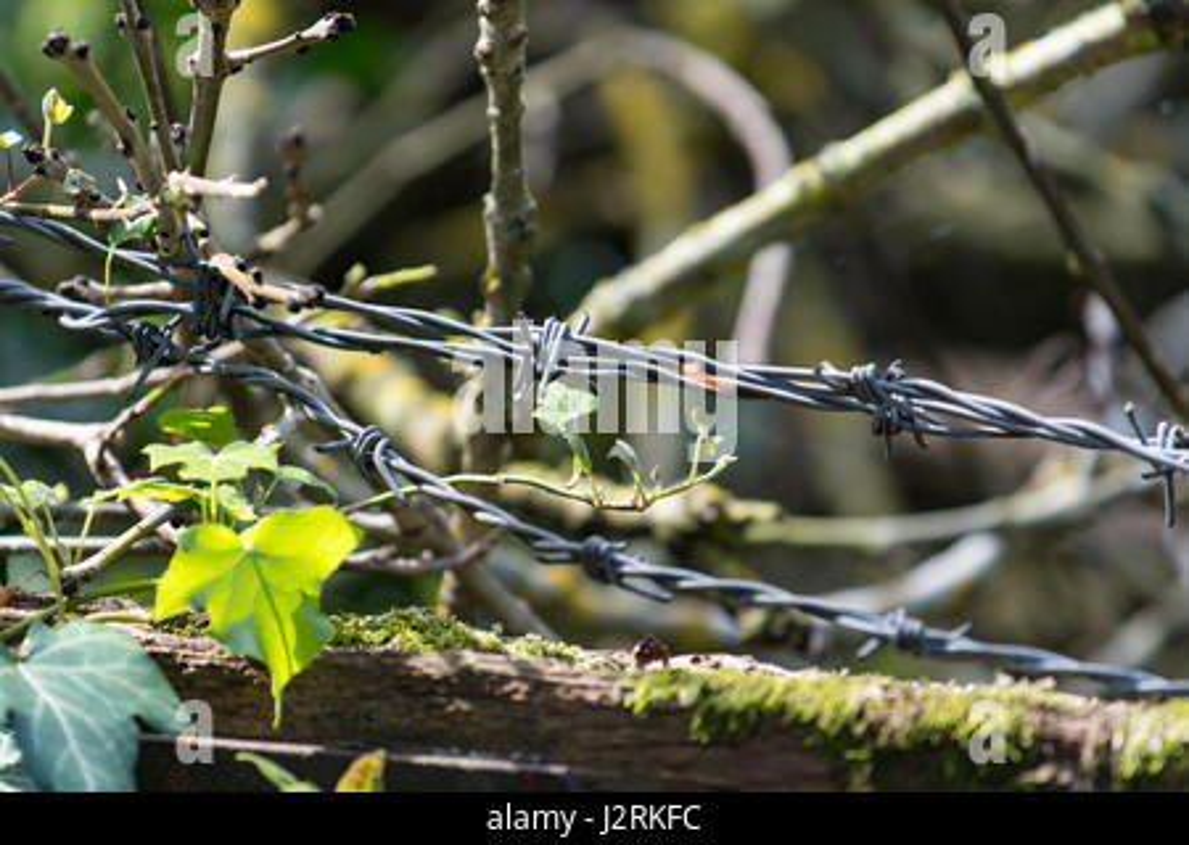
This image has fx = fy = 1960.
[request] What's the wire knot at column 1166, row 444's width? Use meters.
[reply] 0.014
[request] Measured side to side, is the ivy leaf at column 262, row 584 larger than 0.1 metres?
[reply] no
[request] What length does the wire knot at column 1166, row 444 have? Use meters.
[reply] 0.031
